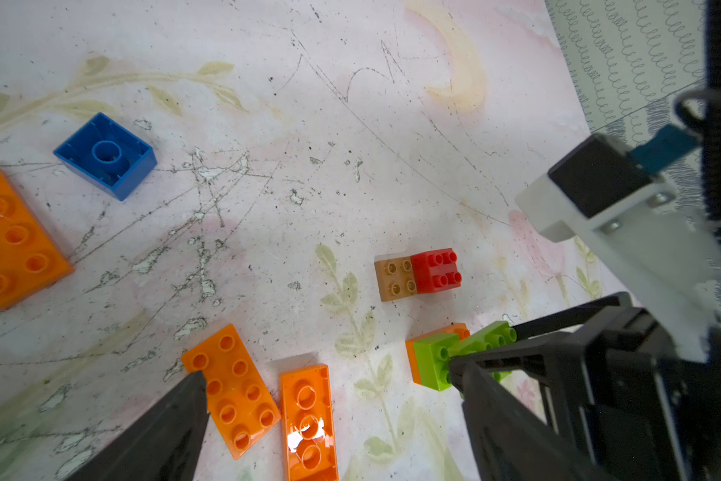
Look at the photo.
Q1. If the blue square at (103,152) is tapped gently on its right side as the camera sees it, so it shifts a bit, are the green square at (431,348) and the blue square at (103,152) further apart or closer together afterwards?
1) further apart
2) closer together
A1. 1

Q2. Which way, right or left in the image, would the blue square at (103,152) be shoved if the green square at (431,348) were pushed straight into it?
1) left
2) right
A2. 1

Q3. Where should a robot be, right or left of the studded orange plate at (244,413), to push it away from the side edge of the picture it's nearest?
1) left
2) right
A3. 1

